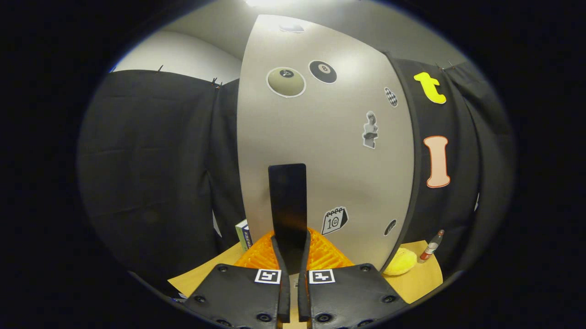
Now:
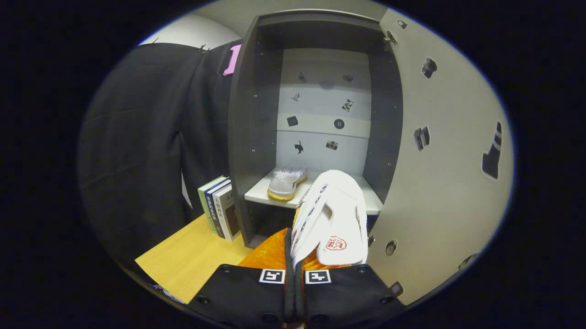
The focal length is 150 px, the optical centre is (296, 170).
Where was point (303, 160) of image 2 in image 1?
hidden
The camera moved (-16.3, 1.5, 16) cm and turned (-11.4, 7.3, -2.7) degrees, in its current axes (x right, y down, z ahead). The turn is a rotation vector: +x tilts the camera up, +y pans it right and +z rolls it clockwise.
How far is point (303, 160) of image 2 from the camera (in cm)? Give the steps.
Same point in image 1: hidden, so can't triangulate
Estimated depth: about 55.9 cm
